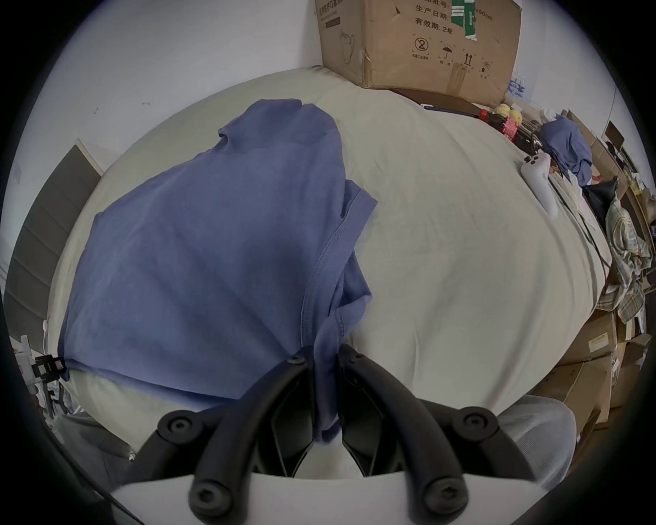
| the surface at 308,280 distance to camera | 13.6 cm. |
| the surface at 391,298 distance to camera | 12.9 cm. |
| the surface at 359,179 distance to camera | 18.1 cm. |
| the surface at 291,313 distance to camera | 13.0 cm. |
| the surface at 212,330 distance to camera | 12.8 cm. |
